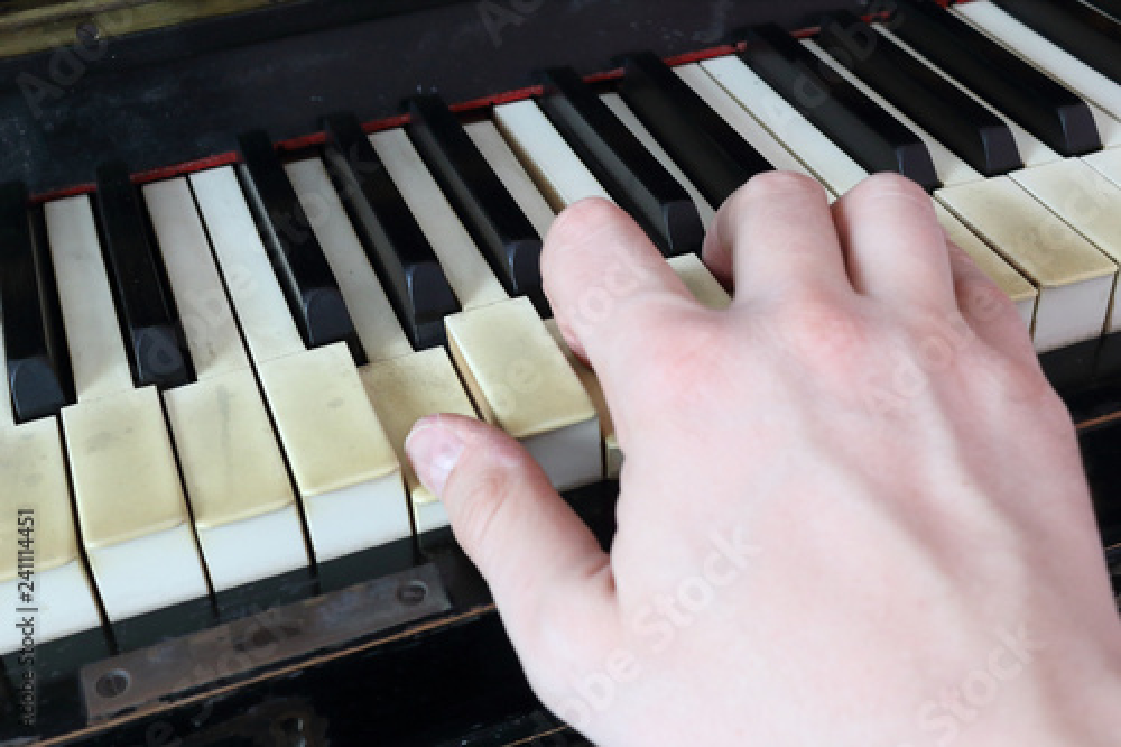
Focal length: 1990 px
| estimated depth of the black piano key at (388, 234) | 55 cm |
